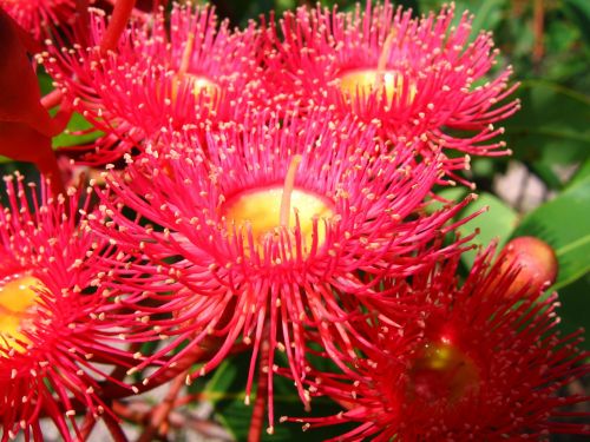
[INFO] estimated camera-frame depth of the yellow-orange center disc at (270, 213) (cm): 13
